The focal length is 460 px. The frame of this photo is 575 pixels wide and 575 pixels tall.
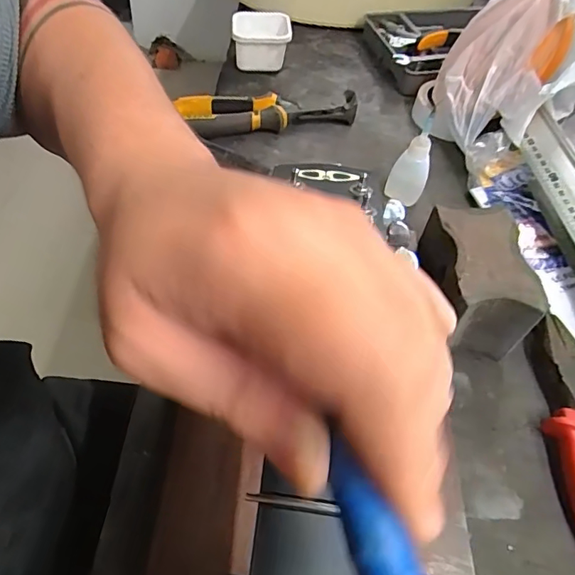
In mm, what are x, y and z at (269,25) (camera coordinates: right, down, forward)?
(-33, -337, 636)

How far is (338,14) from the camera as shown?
2.396ft

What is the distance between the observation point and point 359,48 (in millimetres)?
687

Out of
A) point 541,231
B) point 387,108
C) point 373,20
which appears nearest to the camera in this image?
point 541,231

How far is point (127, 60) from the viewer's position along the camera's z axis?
25.1cm

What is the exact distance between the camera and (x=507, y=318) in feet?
1.124

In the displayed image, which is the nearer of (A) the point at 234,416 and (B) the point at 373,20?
(A) the point at 234,416

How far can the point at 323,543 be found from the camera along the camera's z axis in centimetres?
15.5

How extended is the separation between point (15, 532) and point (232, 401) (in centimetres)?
22.2

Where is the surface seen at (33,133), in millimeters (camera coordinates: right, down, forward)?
(-183, -108, 313)

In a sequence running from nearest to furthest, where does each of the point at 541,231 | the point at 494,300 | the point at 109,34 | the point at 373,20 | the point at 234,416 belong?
the point at 234,416 < the point at 109,34 < the point at 494,300 < the point at 541,231 < the point at 373,20

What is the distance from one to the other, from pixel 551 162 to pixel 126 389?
48.2 centimetres

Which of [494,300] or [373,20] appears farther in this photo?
[373,20]

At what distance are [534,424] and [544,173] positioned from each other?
0.227m

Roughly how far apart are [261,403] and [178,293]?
0.119 ft

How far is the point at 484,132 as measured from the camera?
1.683ft

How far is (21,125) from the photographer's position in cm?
31.5

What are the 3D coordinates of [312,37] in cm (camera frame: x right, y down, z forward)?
(2.4, -35.4, 70.8)

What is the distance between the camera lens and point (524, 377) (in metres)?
0.367

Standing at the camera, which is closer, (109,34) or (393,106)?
(109,34)

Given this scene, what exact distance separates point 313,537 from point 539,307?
239mm

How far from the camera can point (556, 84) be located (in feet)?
1.456

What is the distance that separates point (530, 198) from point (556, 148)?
0.158 feet
